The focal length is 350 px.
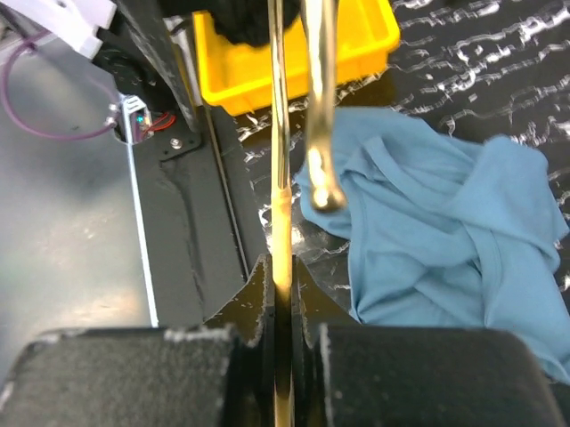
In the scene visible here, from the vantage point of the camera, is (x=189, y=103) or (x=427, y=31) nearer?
(x=189, y=103)

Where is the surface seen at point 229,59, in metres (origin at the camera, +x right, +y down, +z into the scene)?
(-0.088, -0.235, 0.516)

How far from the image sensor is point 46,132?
0.57 m

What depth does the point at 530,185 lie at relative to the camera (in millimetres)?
313

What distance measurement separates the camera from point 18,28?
0.63 m

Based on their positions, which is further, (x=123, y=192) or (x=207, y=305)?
(x=123, y=192)

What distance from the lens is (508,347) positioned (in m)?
0.03

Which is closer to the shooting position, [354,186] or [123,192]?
[354,186]

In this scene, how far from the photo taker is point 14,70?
635 millimetres

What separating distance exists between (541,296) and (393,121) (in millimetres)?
229

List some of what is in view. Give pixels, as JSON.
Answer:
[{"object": "hanger", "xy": [280, 132]}]

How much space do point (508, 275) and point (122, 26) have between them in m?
0.47

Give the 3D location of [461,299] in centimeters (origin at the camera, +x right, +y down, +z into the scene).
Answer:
(16.8, 7.9, 33.5)

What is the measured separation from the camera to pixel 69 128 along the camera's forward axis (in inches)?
21.94

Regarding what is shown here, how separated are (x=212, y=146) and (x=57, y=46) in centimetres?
40.6

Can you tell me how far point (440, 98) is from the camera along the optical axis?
422 millimetres

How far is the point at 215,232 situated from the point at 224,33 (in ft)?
0.99

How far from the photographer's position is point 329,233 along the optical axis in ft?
1.33
